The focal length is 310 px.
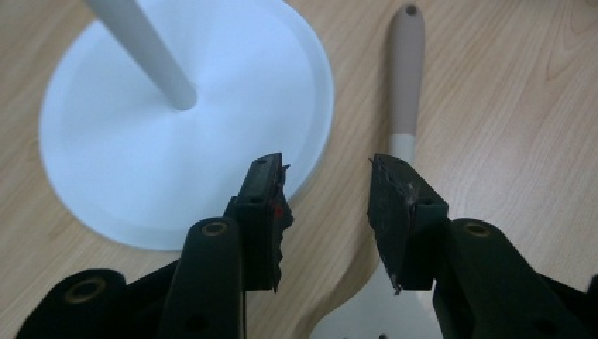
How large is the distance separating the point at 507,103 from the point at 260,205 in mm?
214

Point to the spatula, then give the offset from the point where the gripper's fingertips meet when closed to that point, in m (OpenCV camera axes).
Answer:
[402, 134], offset (0.054, -0.029, 0.075)

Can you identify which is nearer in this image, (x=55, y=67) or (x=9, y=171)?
(x=9, y=171)

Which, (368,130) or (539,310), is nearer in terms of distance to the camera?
(539,310)

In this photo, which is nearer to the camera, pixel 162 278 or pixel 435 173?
pixel 162 278

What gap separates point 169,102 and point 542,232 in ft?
0.837

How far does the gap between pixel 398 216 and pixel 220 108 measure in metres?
0.164

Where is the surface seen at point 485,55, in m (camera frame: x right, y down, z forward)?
(0.138, -0.084, 0.225)

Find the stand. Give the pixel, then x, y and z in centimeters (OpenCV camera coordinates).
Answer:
[141, 170], at (-10.5, 0.0, 20.4)

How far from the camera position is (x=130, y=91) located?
220 mm

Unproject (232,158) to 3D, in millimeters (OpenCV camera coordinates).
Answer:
(-45, -7, 203)

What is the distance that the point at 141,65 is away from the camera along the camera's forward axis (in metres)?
0.171

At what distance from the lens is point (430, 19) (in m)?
0.236

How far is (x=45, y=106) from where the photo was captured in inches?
8.67

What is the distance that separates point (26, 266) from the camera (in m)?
0.204

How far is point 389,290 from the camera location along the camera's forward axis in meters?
0.178

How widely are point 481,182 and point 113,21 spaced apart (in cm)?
22.6

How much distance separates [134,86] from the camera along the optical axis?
0.221 meters

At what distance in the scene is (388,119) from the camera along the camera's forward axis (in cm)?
21.6
